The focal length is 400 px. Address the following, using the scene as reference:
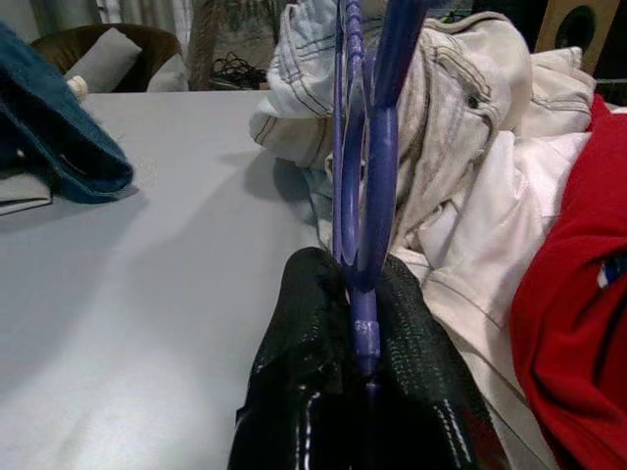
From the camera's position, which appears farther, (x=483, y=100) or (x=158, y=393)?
(x=483, y=100)

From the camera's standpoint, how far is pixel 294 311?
0.219 feet

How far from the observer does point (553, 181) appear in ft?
0.743

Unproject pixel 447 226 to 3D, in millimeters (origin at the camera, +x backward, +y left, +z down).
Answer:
(-231, -78, -4)

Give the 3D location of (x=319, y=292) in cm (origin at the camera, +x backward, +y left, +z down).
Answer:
(-7.0, -0.1, 1.1)

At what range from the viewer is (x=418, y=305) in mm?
71

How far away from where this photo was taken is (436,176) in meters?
0.231

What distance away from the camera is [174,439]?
160mm

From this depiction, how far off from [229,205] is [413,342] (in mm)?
284

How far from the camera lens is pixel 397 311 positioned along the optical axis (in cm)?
6.9

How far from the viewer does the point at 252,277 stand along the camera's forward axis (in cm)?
25.0

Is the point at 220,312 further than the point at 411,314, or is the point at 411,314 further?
the point at 220,312

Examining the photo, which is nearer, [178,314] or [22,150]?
[178,314]

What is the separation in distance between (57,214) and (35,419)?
0.629 ft

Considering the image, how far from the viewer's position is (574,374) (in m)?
0.154

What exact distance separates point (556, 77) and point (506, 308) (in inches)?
9.98

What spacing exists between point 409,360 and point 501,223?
0.172 meters
